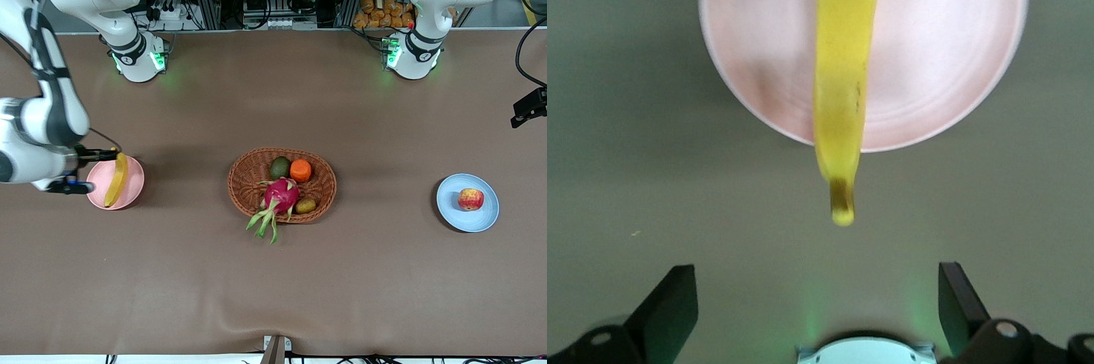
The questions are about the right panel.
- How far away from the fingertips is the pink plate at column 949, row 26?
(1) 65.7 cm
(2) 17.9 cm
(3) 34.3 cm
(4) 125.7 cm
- 2
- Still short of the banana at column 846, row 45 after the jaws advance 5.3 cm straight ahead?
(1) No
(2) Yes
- 2
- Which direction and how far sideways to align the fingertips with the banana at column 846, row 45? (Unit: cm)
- 1.3 cm right
